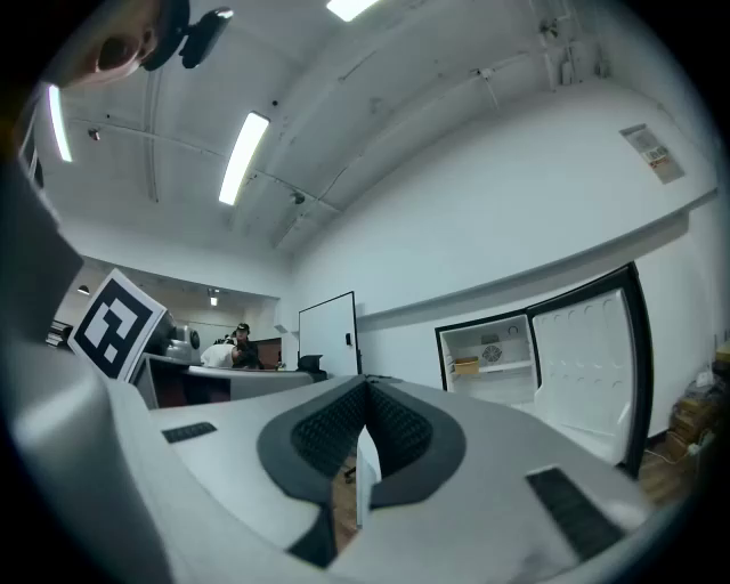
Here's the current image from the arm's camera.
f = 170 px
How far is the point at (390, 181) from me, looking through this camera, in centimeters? 177.2
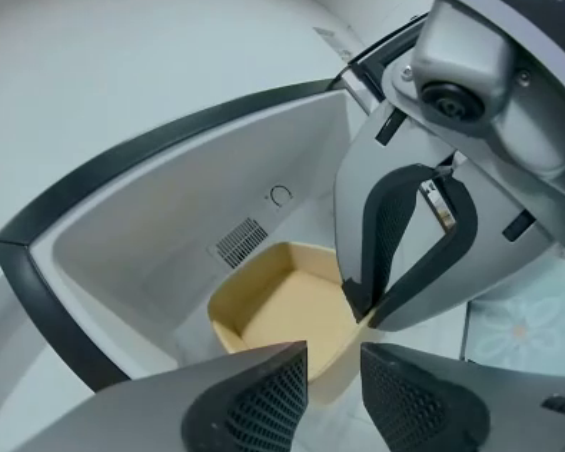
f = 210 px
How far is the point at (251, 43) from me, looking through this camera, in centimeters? 95.8
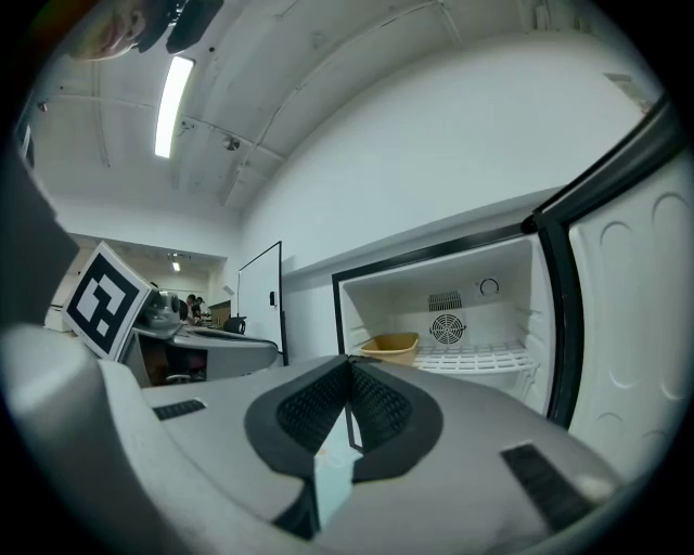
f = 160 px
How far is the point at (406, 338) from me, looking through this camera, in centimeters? 40.2
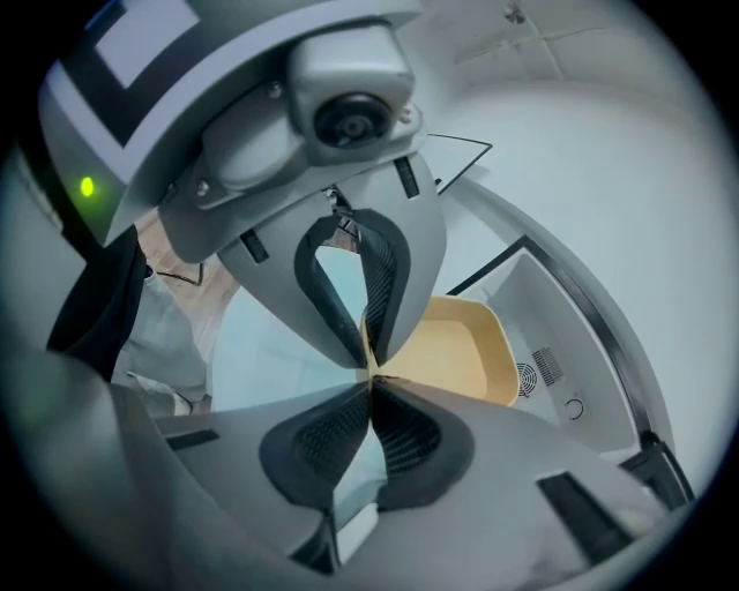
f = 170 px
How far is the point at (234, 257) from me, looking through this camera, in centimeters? 7.3
